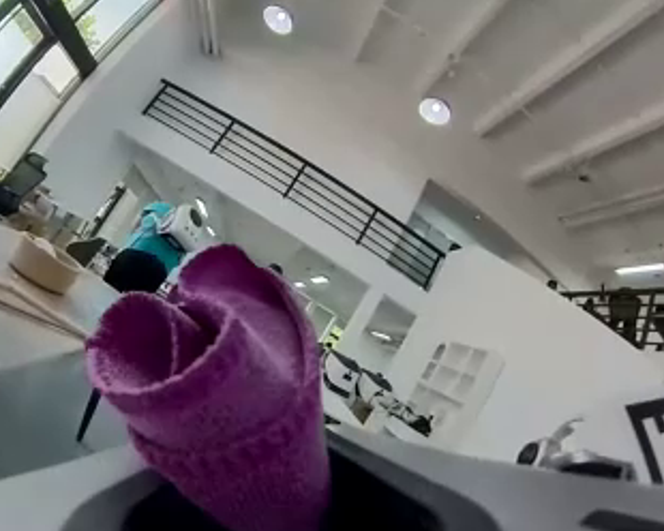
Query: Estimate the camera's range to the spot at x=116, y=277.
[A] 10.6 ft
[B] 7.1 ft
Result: B
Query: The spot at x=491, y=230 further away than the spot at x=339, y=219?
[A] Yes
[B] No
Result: A
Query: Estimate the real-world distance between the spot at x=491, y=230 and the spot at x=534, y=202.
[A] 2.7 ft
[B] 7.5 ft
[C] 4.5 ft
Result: C
